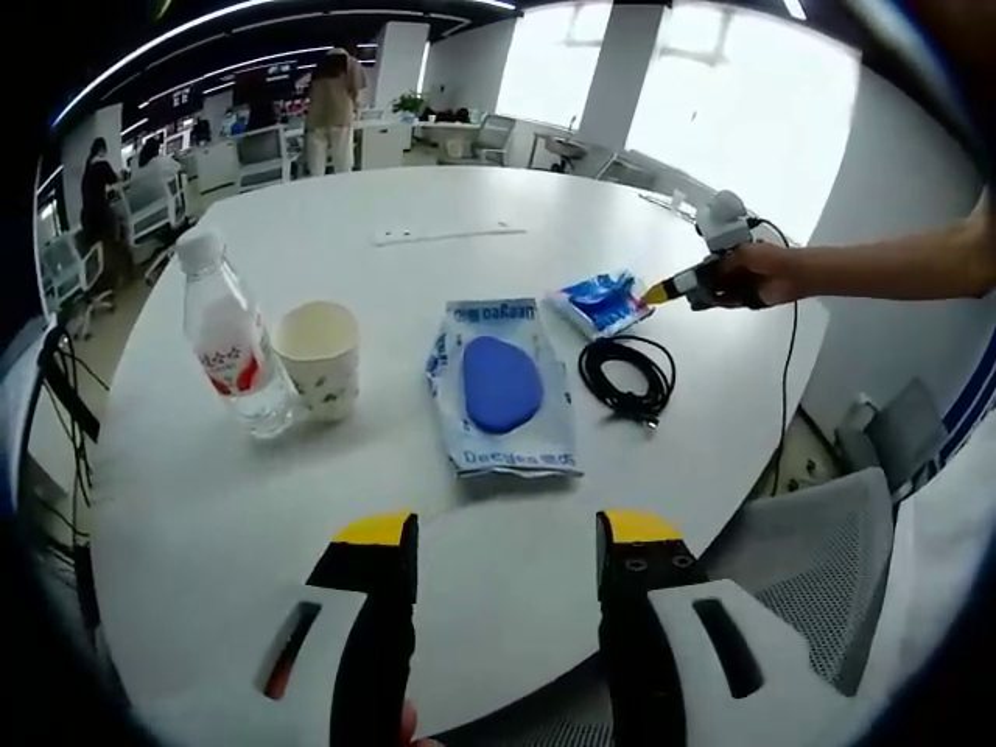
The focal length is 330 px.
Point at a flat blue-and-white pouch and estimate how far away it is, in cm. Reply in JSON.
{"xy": [501, 452], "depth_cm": 24.7}
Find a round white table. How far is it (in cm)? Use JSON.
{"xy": [467, 203], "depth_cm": 67.5}
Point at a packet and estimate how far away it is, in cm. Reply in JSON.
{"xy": [598, 302], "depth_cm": 39.5}
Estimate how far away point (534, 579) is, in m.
0.193
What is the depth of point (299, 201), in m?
0.589
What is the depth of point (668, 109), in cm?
180.4
